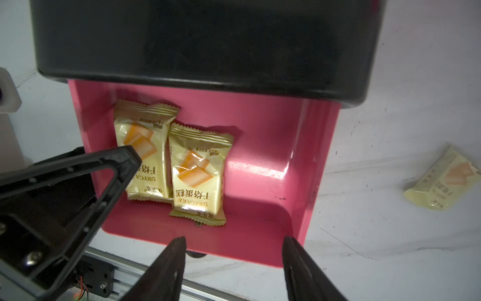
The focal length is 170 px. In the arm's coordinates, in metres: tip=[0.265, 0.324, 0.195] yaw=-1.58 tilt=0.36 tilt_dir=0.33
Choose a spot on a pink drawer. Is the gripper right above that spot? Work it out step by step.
Pink drawer: pixel (260, 156)
Where the gripper would land: (245, 199)
Error right in the image ≈ 0.013 m
Error up in the image ≈ 0.040 m
Image right, in the arm's axes = (cos(yaw), sin(yaw)) = (cos(-1.58), sin(-1.58)) = (-0.009, -1.000)
Image up, in the arm's axes = (-sin(yaw), cos(yaw)) = (1.000, -0.009)
Move = error right × image right + error up × image up = 0.013 × (-0.009, -1.000) + 0.040 × (1.000, -0.009) = (0.040, -0.013) m
Target = tip + move = (0.265, 0.324) + (0.040, -0.013) = (0.305, 0.311) m
Distance to move = √(0.040² + (-0.013)²) = 0.042 m
Lined up (within 0.02 m)? 0.042 ≥ 0.02, so no
